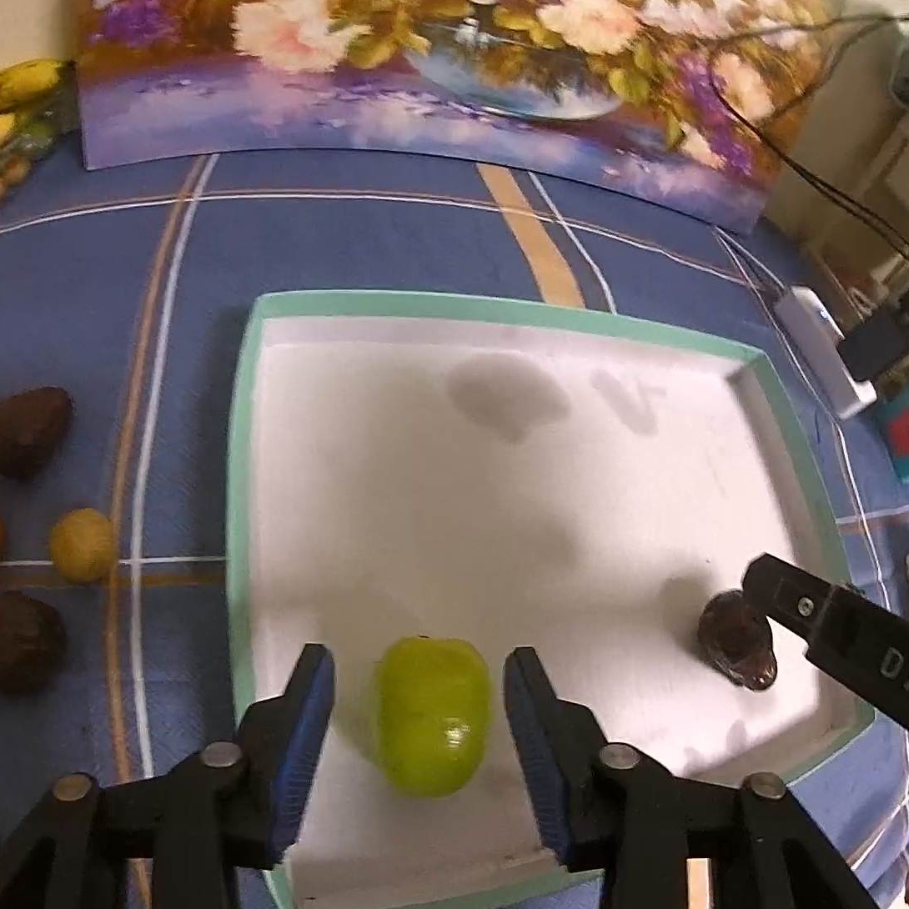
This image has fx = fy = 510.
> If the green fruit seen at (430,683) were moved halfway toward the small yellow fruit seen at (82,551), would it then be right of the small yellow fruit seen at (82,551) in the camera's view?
yes
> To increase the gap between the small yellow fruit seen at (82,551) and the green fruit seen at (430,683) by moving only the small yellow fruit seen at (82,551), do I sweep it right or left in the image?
left
